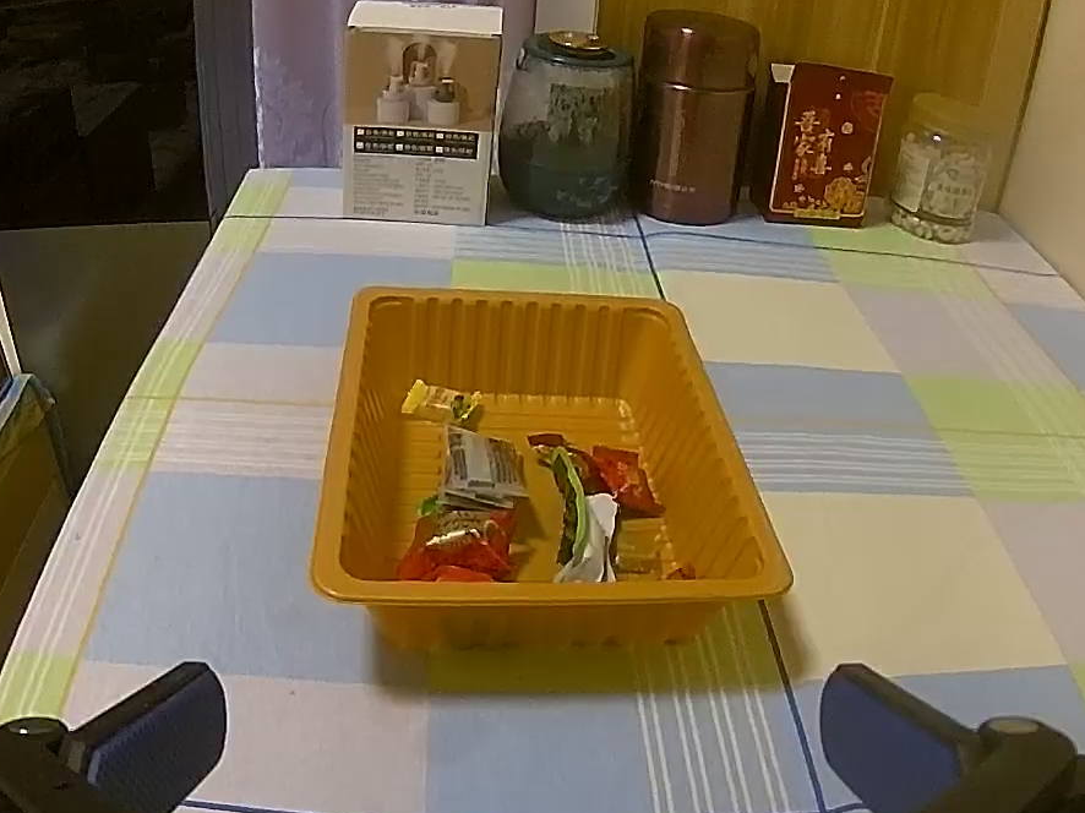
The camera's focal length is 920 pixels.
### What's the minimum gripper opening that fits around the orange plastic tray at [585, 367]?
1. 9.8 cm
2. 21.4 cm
2. 21.4 cm

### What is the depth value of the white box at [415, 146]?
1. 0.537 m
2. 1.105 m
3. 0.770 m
3. 0.770 m

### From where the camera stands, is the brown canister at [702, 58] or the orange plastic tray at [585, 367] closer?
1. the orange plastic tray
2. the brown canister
1. the orange plastic tray

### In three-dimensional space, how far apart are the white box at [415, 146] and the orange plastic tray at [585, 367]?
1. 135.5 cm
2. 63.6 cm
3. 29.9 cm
3. 29.9 cm

